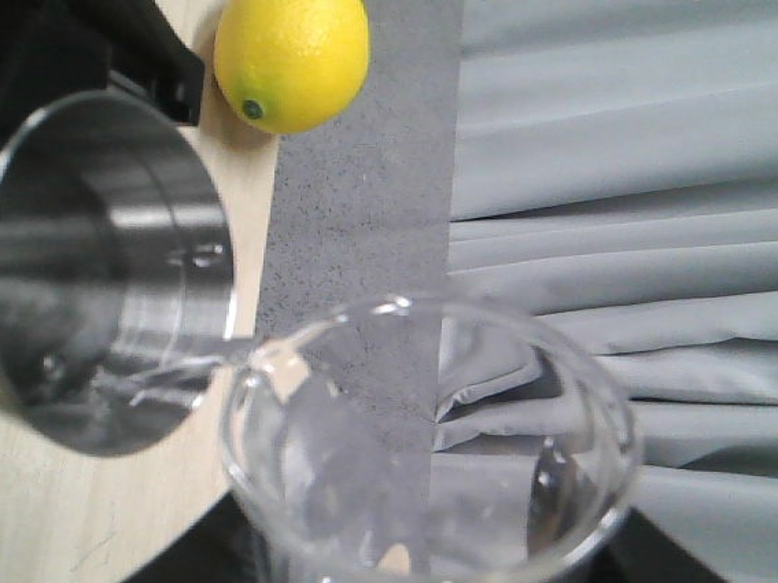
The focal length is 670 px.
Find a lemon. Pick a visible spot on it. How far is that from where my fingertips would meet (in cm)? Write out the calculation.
Where the fingertips would meet: pixel (428, 497), depth ≈ 11.7 cm
Lemon: pixel (290, 61), depth ≈ 26.6 cm
Forward = object depth - fingertip depth = 26.6 - 11.7 = 14.9 cm
Right of the fingertips ≈ -5.4 cm
Down from the fingertips ≈ -13.2 cm
Total distance = √(forward² + right² + down²) = √(14.9² + (-5.4)² + (-13.2)²) = 20.6 cm
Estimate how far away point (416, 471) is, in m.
0.107
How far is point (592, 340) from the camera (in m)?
0.579
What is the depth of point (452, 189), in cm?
68.4
